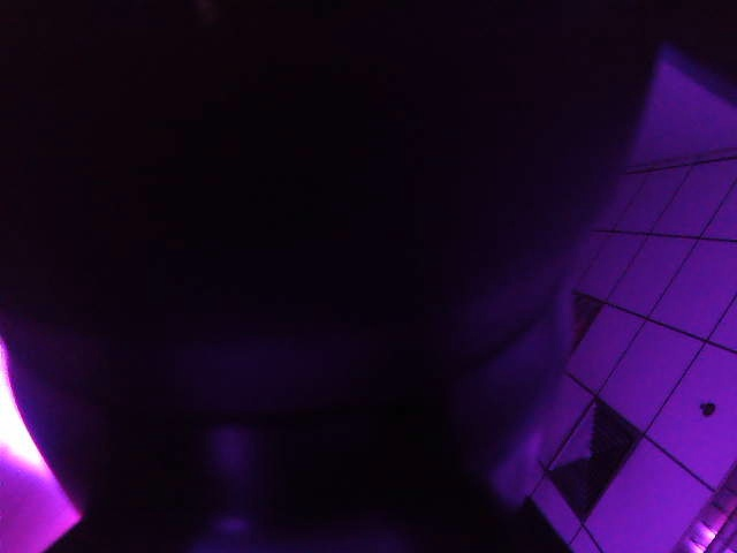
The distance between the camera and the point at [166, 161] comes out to 8.6 in.
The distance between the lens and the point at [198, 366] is 9.5 in.
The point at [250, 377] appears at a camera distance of 9.4 in.
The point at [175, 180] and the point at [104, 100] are 1.7 in apart.
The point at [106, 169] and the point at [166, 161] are 1.0 in apart.
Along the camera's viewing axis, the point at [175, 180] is 8.7 in out.
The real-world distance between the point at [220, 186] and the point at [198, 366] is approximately 3.3 in.
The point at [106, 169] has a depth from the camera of 8.7 in.
